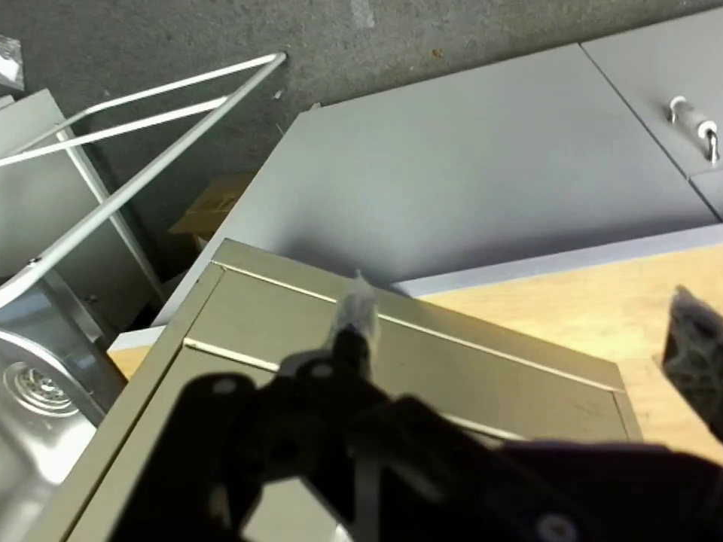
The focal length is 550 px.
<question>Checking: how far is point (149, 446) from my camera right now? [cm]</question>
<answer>Maybe 30 cm.</answer>
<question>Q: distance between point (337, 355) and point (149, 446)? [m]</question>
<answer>0.22 m</answer>
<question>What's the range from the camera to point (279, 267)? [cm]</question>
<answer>Roughly 48 cm from the viewpoint.</answer>
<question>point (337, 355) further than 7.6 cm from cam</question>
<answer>yes</answer>
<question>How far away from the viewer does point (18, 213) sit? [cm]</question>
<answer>Depth: 115 cm.</answer>
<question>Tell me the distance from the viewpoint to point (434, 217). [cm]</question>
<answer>Somewhere near 64 cm.</answer>
